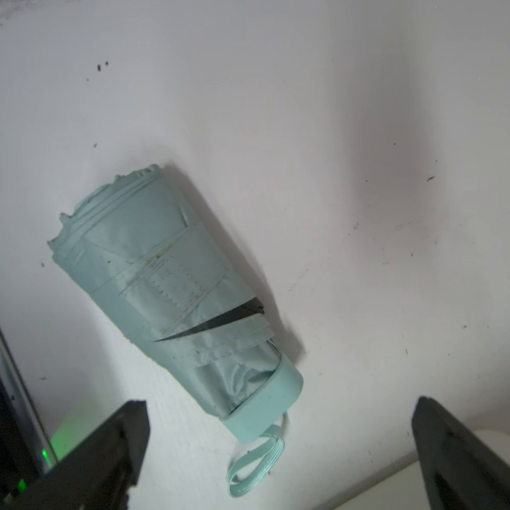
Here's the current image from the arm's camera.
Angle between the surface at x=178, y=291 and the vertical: 74°
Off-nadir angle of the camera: 8°
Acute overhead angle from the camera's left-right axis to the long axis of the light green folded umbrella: 61°
